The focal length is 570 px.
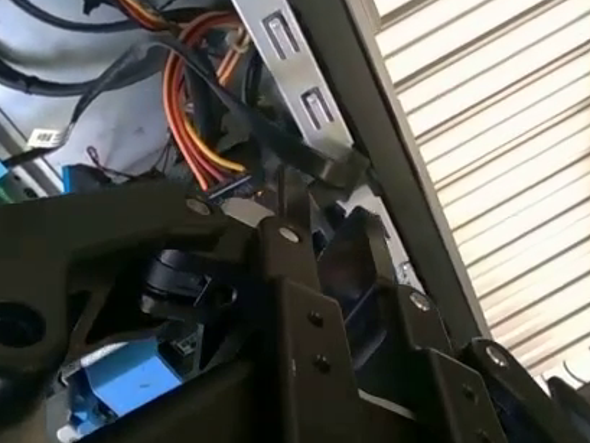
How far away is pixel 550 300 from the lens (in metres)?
0.501

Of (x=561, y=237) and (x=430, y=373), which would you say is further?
(x=561, y=237)

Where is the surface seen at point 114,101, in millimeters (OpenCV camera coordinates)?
(-98, -65, 311)

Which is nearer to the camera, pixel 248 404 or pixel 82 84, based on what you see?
pixel 248 404

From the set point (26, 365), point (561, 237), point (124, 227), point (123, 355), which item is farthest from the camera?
point (561, 237)

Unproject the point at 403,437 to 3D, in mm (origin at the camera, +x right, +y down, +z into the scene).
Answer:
(16, 33, 85)

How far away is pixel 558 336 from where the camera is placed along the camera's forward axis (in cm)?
53.3

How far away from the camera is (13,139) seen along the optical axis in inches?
12.03

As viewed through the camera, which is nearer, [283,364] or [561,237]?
[283,364]

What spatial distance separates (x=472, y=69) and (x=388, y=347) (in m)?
0.299

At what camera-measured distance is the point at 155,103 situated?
31.7 centimetres

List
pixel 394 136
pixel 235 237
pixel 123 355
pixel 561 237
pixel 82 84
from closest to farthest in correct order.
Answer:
pixel 235 237
pixel 394 136
pixel 123 355
pixel 82 84
pixel 561 237

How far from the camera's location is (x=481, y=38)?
14.21 inches

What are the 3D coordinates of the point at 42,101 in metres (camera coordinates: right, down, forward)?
(-0.133, -0.063, 0.301)

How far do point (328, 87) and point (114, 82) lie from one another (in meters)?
0.147

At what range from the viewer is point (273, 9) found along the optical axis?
143mm

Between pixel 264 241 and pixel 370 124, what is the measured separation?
6.5 centimetres

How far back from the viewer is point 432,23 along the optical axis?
1.134ft

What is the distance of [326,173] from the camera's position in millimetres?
169

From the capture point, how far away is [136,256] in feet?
0.311

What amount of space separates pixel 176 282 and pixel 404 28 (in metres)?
0.284

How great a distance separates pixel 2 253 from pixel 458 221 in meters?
0.387
